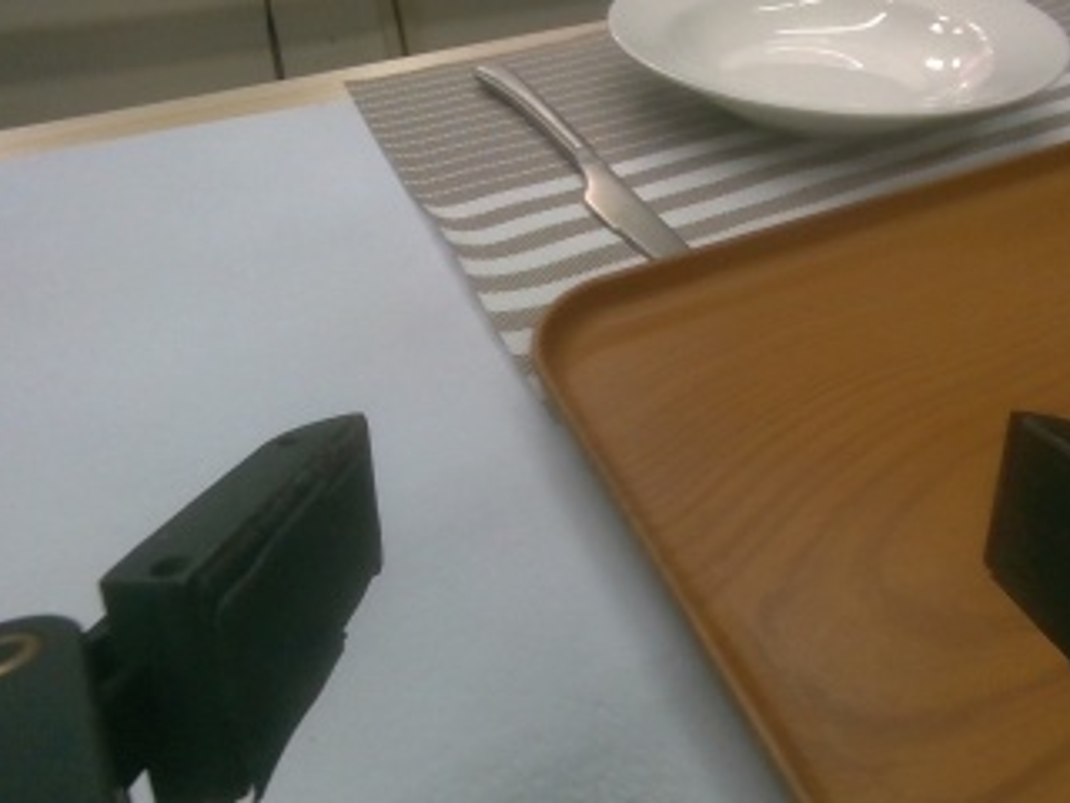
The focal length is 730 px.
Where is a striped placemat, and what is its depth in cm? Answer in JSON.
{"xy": [733, 175], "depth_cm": 30.9}
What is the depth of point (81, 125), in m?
0.402
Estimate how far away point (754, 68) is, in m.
0.374
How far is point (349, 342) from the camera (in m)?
0.235
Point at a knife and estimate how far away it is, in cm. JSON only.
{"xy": [630, 215], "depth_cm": 28.5}
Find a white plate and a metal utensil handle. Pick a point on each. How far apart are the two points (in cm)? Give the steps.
White plate: pixel (817, 65), depth: about 38.0 cm
Metal utensil handle: pixel (496, 75), depth: about 37.5 cm
Difference across the image: about 16.8 cm
Depth difference = 38.0 - 37.5 = 0.5 cm
Straight-line distance = sqrt(difference across the image^2 + depth difference^2) = sqrt(16.8^2 + 0.5^2) = 16.8 cm
